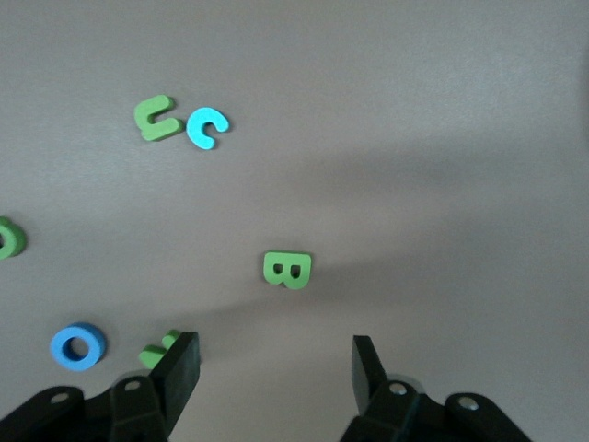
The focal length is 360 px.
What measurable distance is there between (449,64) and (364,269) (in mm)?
147

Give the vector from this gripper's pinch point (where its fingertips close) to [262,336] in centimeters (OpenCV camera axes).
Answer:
(-1.5, 1.9, 9.4)

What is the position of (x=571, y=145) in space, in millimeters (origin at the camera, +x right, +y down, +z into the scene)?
(191, -56, 246)

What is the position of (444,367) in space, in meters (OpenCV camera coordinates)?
(0.113, 0.110, 0.272)

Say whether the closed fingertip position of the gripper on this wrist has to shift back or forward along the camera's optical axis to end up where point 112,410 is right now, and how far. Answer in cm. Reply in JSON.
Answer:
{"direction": "back", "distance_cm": 6.0}

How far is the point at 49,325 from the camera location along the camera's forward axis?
24.8 centimetres

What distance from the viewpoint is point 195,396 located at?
26.4cm

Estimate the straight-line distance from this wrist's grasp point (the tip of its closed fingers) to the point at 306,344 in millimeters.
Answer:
102

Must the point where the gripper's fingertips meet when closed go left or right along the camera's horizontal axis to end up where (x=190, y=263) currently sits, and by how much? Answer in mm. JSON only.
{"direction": "left", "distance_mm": 64}

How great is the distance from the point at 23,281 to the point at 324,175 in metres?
0.22

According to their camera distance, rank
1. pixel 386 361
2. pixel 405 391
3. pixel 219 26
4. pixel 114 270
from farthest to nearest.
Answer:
pixel 386 361 → pixel 114 270 → pixel 219 26 → pixel 405 391

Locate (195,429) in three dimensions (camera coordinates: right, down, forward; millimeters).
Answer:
(-77, 156, 269)

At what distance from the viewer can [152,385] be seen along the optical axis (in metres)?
0.12

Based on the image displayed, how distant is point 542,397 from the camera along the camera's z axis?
0.927ft

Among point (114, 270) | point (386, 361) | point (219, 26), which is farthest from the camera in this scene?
point (386, 361)

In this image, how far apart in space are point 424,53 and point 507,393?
26.3cm

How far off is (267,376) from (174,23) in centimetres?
24.7

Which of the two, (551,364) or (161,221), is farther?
(551,364)

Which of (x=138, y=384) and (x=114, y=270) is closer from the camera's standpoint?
(x=138, y=384)

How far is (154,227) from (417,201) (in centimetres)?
18.1

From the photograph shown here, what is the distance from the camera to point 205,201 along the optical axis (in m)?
0.24

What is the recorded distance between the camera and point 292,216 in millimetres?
244

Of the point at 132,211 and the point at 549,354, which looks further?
the point at 549,354

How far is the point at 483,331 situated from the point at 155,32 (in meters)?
0.31

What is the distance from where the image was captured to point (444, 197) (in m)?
0.25

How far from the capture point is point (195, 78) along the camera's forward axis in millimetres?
224

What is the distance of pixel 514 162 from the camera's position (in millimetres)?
246
